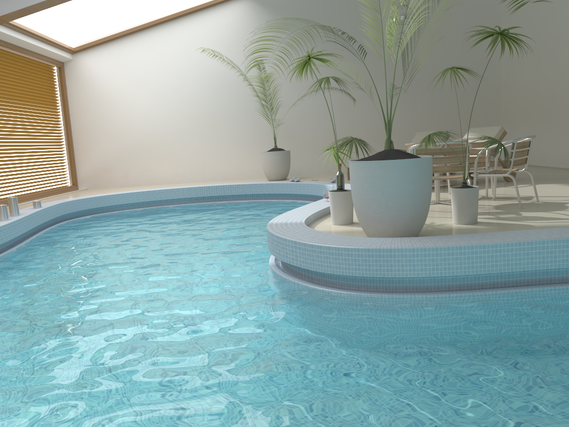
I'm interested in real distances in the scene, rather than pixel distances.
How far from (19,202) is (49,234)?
291 centimetres

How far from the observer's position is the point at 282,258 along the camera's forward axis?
13.7ft

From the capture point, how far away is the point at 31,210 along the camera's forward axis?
24.4 feet

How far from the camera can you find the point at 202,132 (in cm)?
1232

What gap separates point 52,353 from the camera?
288cm

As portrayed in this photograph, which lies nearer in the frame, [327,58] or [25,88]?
[25,88]

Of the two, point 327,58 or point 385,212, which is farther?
point 327,58

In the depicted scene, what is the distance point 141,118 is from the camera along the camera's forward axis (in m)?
12.3

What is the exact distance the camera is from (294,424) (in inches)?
79.0

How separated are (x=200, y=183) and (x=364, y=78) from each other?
14.9ft

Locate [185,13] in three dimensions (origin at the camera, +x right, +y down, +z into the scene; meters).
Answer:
(-2.26, -4.59, 11.83)

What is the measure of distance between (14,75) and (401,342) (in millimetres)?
10287

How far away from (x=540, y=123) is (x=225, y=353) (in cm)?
978

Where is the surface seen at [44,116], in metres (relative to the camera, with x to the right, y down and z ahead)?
(-5.35, -2.15, 11.50)

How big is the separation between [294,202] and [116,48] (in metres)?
6.15

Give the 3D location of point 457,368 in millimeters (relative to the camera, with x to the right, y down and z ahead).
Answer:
(799, 716, 2396)

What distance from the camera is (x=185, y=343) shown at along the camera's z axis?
2900 mm

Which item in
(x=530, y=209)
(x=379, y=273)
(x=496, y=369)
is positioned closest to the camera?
(x=496, y=369)

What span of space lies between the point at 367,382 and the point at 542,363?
32.6 inches

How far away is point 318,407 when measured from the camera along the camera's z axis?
2122 mm

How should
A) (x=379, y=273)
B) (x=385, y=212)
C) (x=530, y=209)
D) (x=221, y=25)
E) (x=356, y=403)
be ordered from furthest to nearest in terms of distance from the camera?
1. (x=221, y=25)
2. (x=530, y=209)
3. (x=385, y=212)
4. (x=379, y=273)
5. (x=356, y=403)

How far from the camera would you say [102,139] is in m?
12.3

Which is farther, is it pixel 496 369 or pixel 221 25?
pixel 221 25
